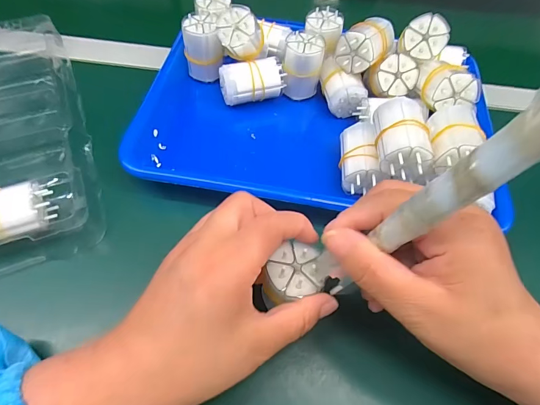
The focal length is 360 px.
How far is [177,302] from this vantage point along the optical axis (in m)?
0.18

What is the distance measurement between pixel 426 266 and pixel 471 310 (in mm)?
27

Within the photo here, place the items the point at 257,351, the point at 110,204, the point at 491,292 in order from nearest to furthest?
the point at 491,292 < the point at 257,351 < the point at 110,204

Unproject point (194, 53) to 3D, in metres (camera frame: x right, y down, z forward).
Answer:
(-0.075, -0.150, 0.357)

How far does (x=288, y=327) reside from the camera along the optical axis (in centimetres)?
19.9

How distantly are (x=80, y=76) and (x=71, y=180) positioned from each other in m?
0.15

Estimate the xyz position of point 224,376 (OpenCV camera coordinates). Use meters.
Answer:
(-0.023, 0.087, 0.178)

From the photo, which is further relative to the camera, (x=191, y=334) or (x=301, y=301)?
(x=301, y=301)

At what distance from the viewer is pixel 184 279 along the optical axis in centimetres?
18.3

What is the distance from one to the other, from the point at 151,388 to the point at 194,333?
33 millimetres

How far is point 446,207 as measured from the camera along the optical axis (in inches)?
5.88

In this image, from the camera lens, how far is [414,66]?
0.33 metres

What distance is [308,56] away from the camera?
339mm

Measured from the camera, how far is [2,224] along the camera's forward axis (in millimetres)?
258

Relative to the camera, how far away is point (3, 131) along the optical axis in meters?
0.35

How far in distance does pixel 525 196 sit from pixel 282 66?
617 millimetres

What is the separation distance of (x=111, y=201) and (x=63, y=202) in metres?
0.04

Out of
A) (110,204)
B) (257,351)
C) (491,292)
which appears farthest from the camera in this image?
(110,204)

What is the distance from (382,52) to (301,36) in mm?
79

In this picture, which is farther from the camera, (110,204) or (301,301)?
(110,204)

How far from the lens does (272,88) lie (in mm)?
357

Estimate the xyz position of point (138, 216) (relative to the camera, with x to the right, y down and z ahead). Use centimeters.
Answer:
(-11.3, 1.2, 30.6)
